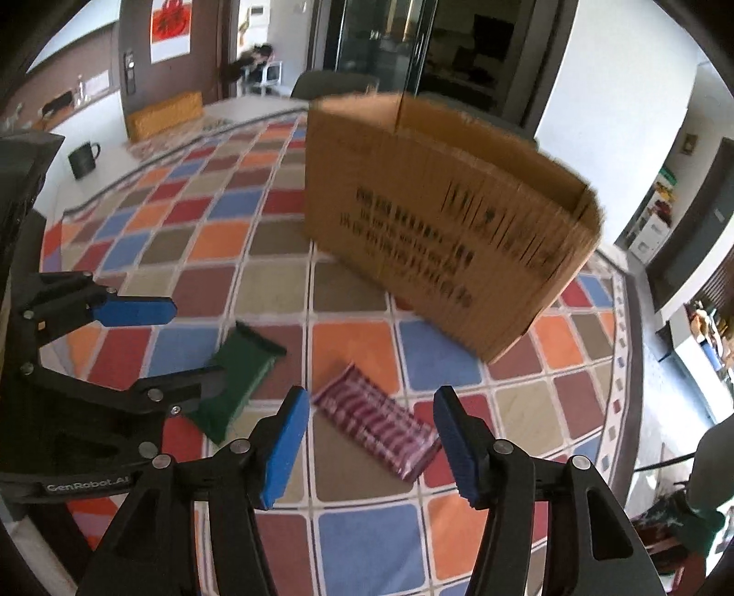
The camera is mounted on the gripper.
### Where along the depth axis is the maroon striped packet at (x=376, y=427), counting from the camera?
184 mm

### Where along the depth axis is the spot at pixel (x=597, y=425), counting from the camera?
206 mm

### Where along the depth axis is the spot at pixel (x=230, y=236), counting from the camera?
289 mm

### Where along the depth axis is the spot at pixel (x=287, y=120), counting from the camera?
577 mm

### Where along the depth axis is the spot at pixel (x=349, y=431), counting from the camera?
182 mm

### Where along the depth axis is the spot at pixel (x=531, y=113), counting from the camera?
868 mm

